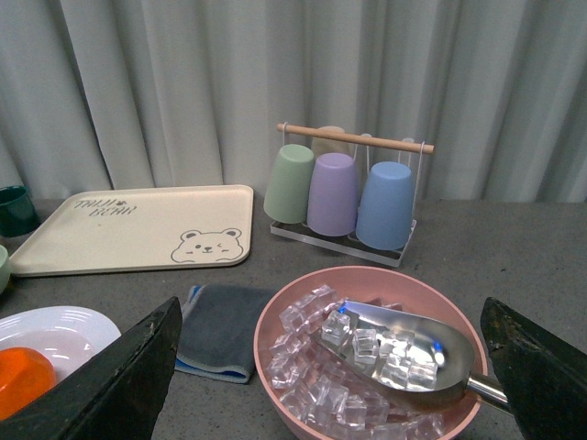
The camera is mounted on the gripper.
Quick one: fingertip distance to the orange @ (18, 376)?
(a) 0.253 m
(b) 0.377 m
b
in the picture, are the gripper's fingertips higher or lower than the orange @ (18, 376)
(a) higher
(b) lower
a
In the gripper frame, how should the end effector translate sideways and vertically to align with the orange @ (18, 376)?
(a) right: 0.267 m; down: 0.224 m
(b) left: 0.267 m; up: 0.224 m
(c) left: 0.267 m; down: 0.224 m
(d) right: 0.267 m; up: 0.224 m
c
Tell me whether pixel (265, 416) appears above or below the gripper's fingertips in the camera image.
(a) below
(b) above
a
